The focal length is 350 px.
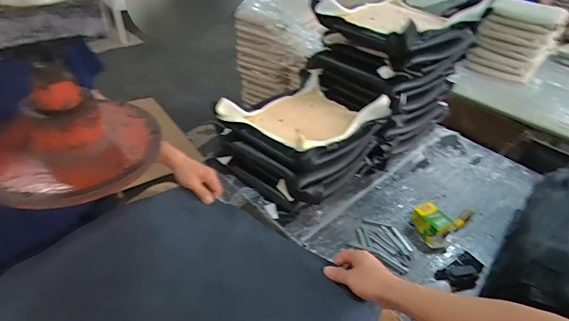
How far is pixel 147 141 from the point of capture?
0.322 meters

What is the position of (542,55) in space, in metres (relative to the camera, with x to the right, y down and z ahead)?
(1.553, -0.634, 2.139)

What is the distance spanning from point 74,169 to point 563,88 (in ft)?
9.138

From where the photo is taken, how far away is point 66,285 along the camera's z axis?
625 millimetres

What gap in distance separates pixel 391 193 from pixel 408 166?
19.1 cm

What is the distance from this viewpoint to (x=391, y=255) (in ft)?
3.750

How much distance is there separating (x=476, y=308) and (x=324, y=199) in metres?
0.819

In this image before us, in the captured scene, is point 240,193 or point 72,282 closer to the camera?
point 72,282

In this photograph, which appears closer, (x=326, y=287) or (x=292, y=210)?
(x=326, y=287)

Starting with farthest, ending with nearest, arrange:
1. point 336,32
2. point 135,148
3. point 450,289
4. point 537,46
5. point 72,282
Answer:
point 537,46 > point 336,32 > point 450,289 > point 72,282 > point 135,148

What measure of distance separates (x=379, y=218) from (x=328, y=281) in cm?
67.2

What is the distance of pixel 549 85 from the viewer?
2.244 m

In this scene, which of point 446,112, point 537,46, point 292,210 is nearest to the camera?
point 292,210

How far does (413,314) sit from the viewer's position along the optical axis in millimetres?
531

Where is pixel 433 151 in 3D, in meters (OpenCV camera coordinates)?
(0.650, -0.038, 1.551)

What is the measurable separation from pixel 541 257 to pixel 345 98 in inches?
33.46

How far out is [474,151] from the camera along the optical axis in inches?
61.61

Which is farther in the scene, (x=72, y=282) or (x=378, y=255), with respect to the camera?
(x=378, y=255)

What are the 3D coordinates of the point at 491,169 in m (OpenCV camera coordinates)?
(0.868, 0.039, 1.490)

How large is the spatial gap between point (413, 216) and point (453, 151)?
1.705 ft

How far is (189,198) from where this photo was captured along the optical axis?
0.767 metres

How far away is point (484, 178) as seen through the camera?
1.451 meters

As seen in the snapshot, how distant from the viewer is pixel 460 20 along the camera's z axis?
51.27 inches
